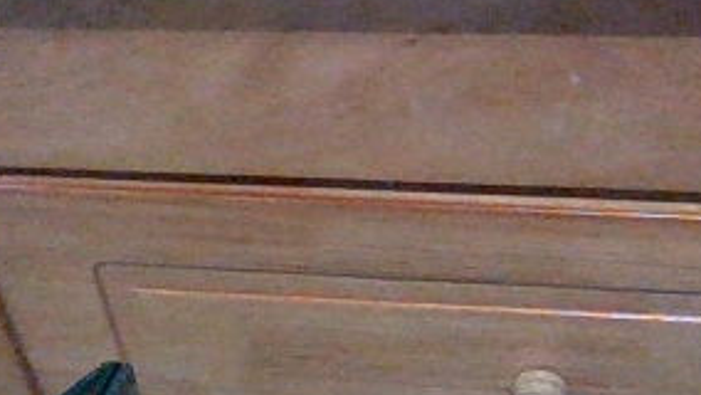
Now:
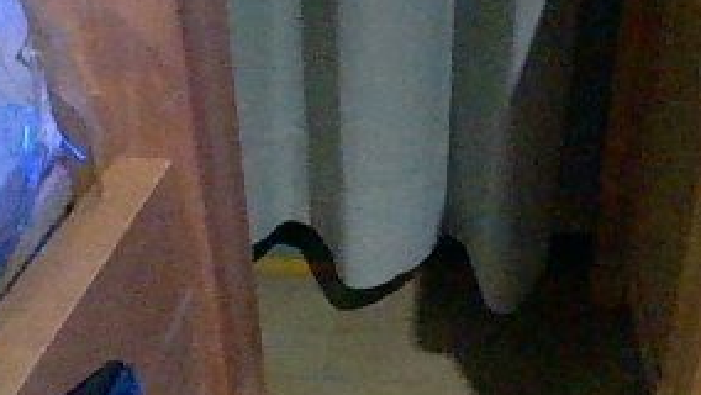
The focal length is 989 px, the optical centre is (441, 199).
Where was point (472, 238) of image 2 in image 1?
hidden
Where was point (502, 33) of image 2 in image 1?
hidden
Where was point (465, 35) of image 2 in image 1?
hidden
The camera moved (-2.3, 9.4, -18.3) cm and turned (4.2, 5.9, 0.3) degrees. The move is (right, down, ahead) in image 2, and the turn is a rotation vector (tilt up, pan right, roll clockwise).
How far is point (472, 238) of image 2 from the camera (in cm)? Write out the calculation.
Match in image 1: hidden, so can't triangulate
Depth by eye ≈ 94.5 cm
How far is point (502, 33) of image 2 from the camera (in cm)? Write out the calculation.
Match in image 1: hidden, so can't triangulate
Depth by eye ≈ 79.1 cm
